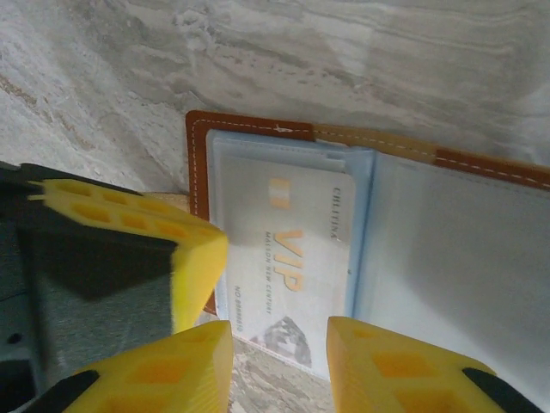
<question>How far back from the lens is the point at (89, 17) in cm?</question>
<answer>~15.8 cm</answer>
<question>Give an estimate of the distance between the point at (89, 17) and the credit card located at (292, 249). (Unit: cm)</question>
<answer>~14.6 cm</answer>
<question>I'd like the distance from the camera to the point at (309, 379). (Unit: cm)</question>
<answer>~16.4 cm</answer>
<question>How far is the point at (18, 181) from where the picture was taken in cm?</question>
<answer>~9.1 cm</answer>
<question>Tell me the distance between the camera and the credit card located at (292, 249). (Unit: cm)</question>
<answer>~12.4 cm</answer>
